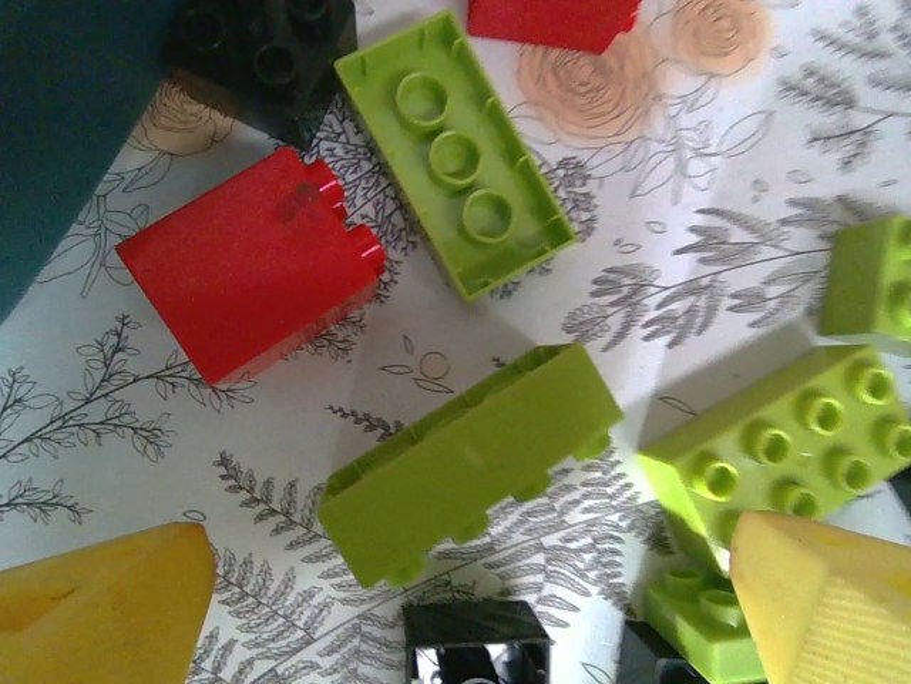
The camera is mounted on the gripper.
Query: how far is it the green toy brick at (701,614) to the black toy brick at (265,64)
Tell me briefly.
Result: 15.9 cm or so.
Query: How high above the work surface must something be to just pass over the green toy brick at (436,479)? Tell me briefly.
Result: Its top is 3.2 cm up.
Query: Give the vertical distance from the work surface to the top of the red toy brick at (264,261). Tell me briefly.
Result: Its top is 3.1 cm up.
